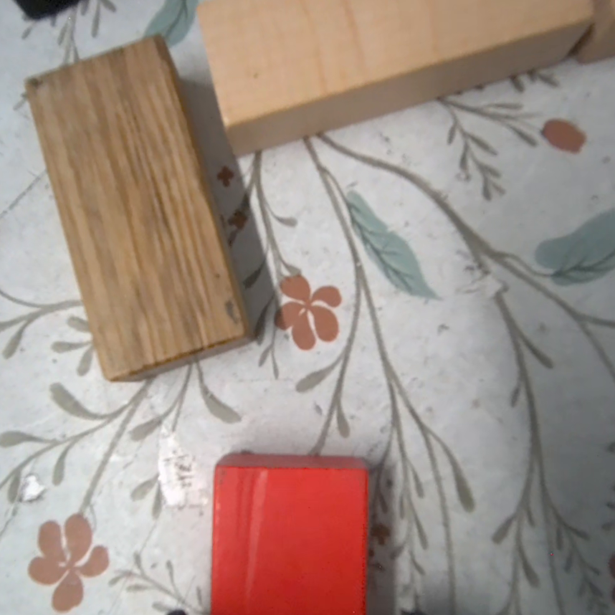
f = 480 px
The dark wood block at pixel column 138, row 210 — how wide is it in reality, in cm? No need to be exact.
Approx. 3 cm.

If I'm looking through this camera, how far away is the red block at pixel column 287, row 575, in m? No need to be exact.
Approx. 0.09 m.

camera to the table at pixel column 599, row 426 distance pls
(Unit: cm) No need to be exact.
Approx. 11 cm.

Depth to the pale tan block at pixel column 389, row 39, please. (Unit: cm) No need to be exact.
Approx. 10 cm.

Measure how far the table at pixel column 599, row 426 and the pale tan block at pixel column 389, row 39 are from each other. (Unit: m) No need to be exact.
Approx. 0.09 m.

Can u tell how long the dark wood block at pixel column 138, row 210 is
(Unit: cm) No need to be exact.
Approx. 6 cm.

